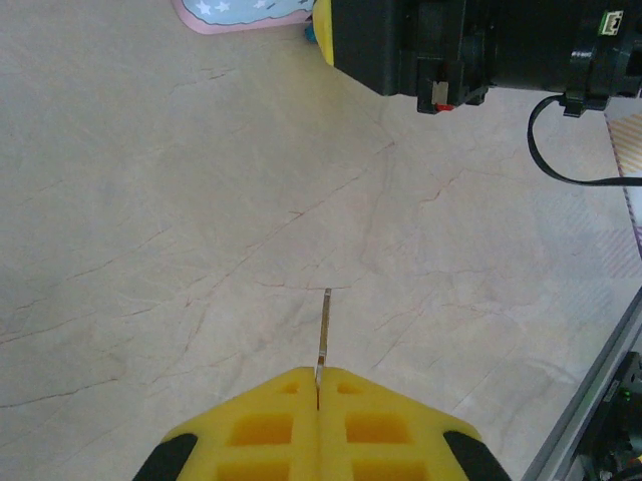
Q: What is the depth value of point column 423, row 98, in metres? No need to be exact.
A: 0.17
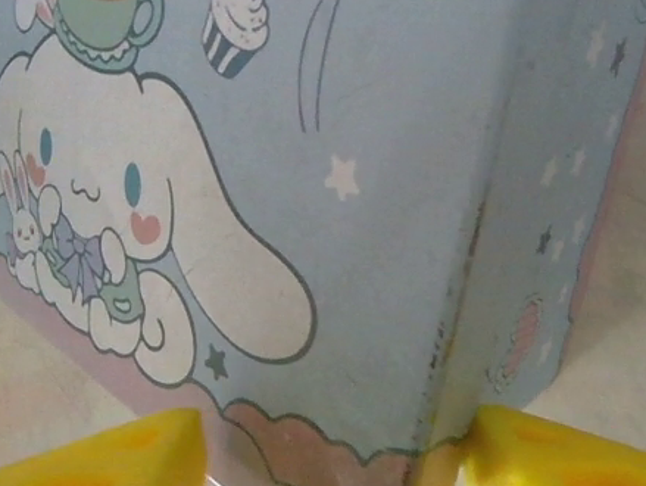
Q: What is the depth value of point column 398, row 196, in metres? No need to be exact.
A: 0.07
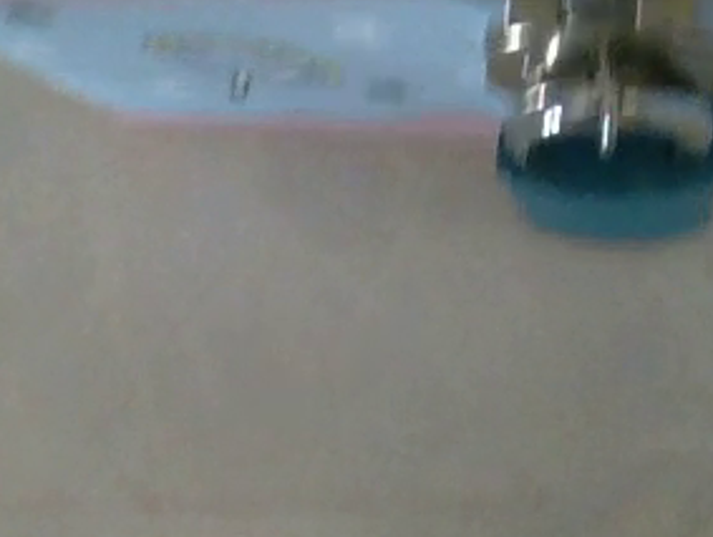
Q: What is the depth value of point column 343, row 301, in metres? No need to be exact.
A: 0.15
